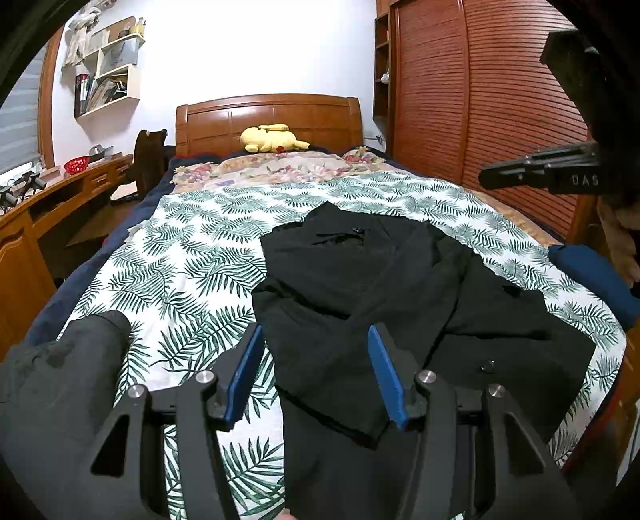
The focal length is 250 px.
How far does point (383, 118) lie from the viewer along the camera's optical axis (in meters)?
1.755

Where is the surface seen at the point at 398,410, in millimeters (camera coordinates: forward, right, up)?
(65, 26, -46)

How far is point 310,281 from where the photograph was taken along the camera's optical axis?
1.186ft

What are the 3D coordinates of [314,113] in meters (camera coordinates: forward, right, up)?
(1.633, -0.027, 1.178)

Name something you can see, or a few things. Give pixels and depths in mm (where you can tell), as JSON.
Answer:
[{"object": "black coat", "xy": [400, 288], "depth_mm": 370}, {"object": "leaf-print bedspread", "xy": [180, 280], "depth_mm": 394}, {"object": "blue cushion", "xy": [592, 276]}, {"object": "wooden headboard", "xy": [268, 116], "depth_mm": 1547}, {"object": "yellow soft toy", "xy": [272, 138], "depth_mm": 1460}]

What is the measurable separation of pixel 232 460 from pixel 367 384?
15.4cm

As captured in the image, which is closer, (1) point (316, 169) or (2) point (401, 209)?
(2) point (401, 209)

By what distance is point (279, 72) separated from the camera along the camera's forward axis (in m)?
1.460

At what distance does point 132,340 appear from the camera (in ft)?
0.875

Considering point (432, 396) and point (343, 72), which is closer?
point (432, 396)

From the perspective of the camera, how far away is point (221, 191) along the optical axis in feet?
2.979

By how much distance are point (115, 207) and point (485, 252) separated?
5.588ft

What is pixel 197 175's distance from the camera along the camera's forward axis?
48.70 inches

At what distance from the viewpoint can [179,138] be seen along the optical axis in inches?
55.70

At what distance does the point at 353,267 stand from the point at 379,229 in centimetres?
17.5

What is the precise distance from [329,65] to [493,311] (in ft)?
6.881

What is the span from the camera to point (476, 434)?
5.5cm

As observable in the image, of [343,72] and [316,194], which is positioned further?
[343,72]
